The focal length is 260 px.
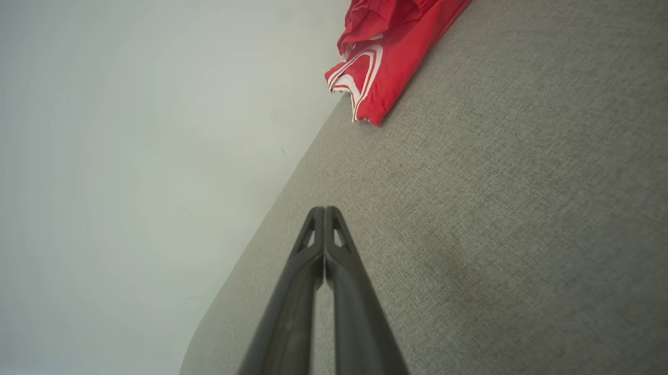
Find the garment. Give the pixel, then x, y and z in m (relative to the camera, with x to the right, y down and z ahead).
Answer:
(392, 58), at (0.053, -0.114, 0.227)

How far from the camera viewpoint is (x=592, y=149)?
10.4cm

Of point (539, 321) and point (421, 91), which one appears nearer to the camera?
point (539, 321)

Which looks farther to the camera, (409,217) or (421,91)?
(421,91)

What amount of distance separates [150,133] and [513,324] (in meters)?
0.60

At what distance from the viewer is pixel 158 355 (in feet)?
2.84

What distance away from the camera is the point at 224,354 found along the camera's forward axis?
0.33 metres

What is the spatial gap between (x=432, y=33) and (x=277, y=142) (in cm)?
40.2

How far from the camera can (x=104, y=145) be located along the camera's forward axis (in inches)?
19.07

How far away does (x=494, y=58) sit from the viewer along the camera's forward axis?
0.16 metres

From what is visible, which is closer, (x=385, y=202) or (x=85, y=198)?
(x=385, y=202)

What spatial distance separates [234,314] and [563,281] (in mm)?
377

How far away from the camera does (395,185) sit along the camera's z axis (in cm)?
19.0

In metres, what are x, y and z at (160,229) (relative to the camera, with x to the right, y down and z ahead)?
(-0.411, 0.106, 0.605)

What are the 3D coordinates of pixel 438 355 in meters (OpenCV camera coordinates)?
(0.051, 0.083, 0.122)

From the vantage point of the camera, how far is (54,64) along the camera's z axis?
402 mm

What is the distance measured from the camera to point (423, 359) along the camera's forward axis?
127mm

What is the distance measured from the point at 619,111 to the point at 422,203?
9.9 cm
